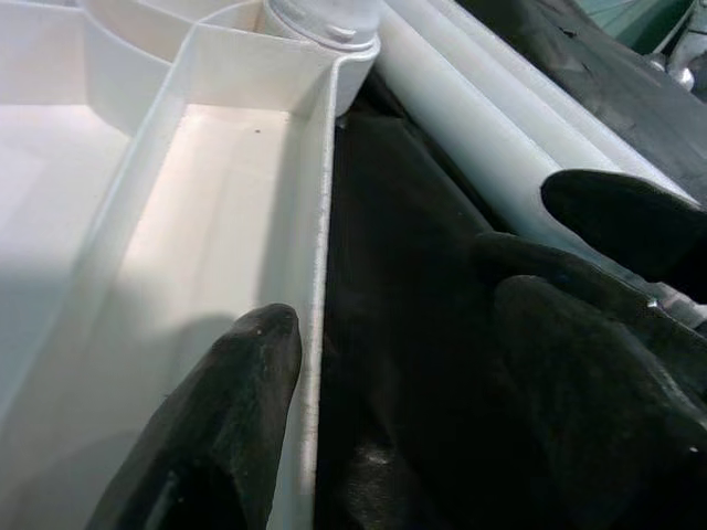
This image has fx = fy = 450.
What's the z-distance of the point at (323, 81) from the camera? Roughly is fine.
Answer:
Roughly 19 cm
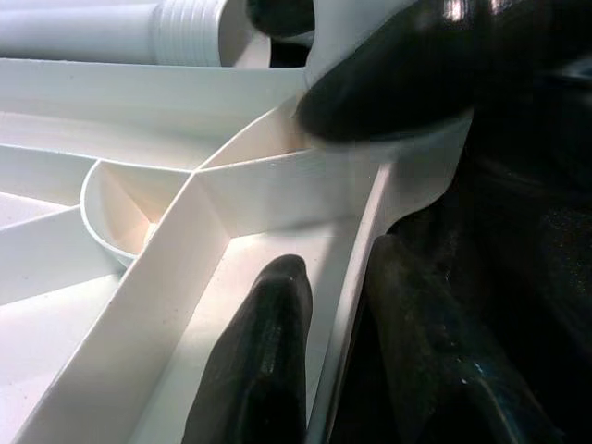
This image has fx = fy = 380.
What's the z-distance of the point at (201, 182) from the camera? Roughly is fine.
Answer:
Roughly 13 cm
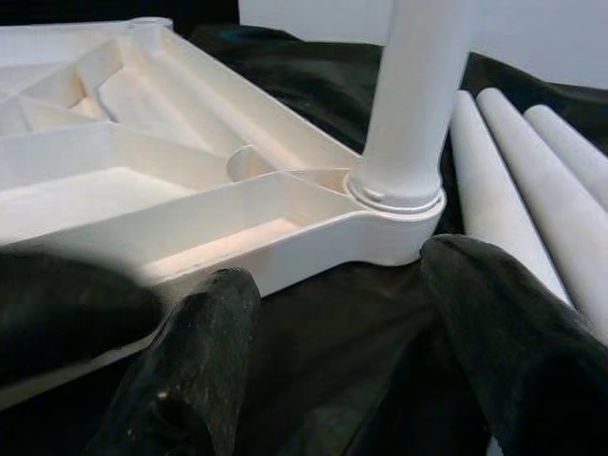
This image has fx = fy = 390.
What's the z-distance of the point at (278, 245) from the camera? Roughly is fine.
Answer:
Roughly 14 cm
